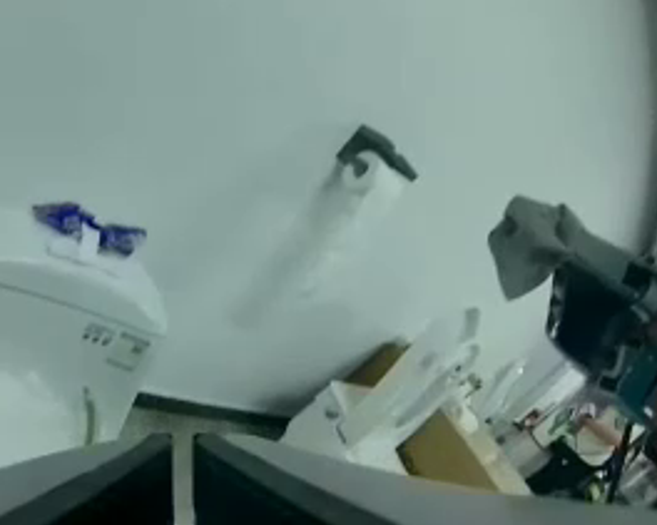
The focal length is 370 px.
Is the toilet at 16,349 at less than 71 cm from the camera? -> yes
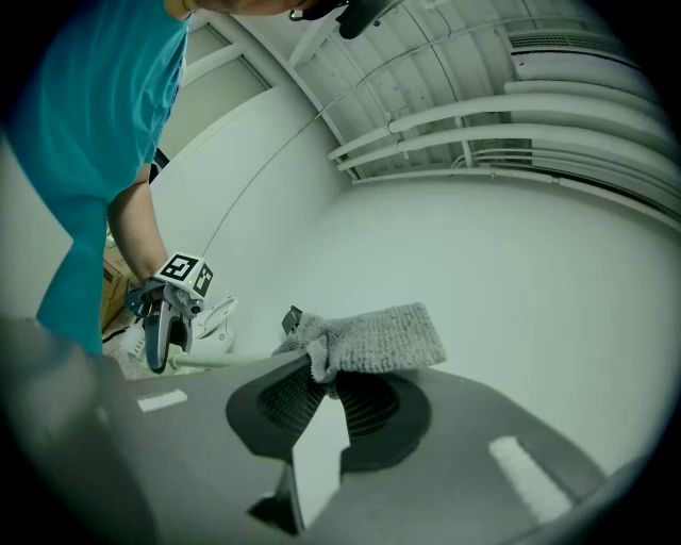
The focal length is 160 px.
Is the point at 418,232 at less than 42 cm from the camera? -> no
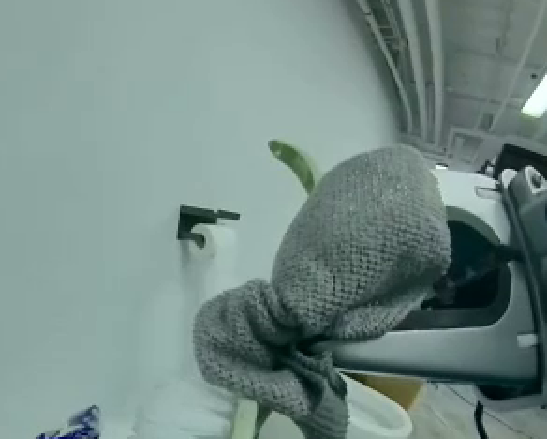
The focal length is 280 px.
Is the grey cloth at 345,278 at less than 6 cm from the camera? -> no
